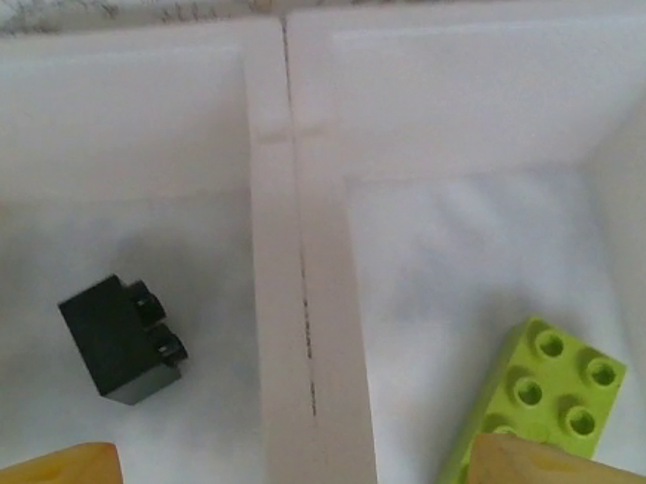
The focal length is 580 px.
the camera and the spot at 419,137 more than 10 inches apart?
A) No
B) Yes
A) No

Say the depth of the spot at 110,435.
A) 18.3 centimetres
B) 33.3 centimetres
A) 18.3 centimetres

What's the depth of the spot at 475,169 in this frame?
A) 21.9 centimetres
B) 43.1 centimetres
A) 21.9 centimetres

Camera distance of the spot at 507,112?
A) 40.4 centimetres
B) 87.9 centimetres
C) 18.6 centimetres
C) 18.6 centimetres

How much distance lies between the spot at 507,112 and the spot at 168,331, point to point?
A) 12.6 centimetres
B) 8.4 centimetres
A) 12.6 centimetres

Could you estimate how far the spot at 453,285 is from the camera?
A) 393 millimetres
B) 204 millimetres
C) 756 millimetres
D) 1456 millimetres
B) 204 millimetres

